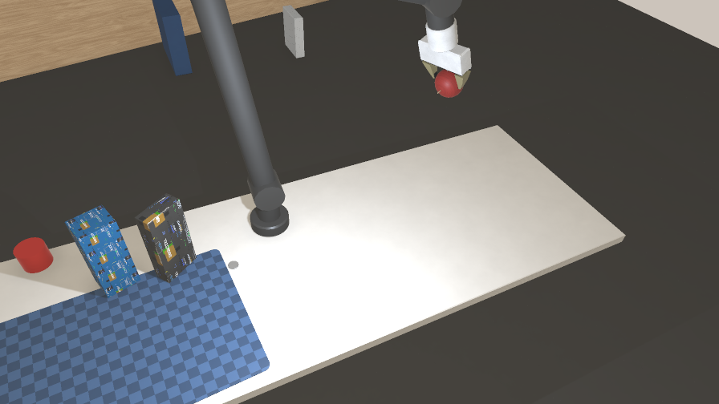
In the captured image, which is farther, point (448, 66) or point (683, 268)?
point (683, 268)

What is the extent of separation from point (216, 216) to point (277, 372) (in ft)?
1.575

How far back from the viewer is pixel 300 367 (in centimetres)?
99.5

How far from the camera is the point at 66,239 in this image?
2232 mm

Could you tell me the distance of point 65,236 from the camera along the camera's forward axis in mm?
2246

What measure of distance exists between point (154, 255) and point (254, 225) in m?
0.248

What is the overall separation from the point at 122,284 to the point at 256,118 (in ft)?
1.570

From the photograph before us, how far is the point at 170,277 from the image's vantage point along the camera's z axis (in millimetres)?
1126

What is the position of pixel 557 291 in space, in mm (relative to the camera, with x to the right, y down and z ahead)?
(849, 384, 2127)

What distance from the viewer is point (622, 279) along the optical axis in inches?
86.18

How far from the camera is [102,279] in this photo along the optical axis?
105.4 centimetres

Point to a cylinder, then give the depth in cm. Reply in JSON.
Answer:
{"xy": [33, 255], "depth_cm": 110.9}

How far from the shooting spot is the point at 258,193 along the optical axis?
114.4 centimetres

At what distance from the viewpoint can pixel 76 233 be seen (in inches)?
38.42

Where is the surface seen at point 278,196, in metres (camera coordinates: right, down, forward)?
(-0.191, -0.012, 1.173)

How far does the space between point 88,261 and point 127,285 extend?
0.120 m

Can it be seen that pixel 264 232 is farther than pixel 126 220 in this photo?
No

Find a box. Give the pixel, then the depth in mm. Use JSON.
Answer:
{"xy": [166, 237], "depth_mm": 1062}
